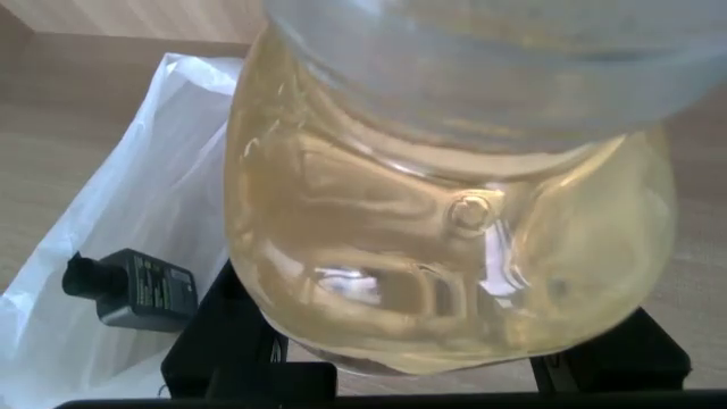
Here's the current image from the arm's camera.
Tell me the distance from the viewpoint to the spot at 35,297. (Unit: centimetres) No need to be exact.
30 cm.

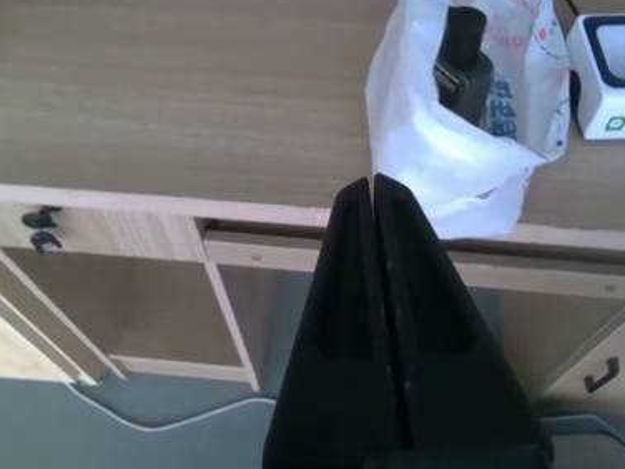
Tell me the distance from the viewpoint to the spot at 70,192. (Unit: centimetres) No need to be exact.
50 cm.

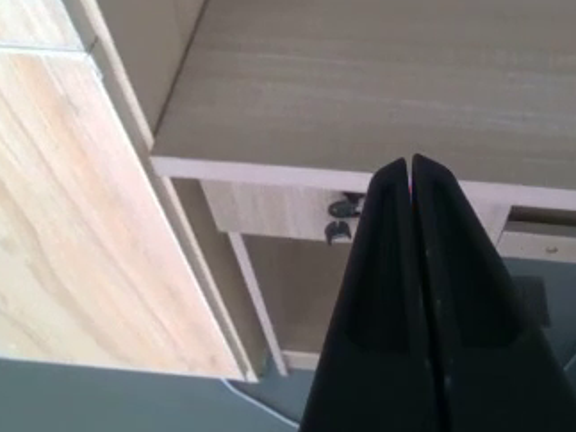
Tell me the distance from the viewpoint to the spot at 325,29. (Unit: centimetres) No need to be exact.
59 cm.

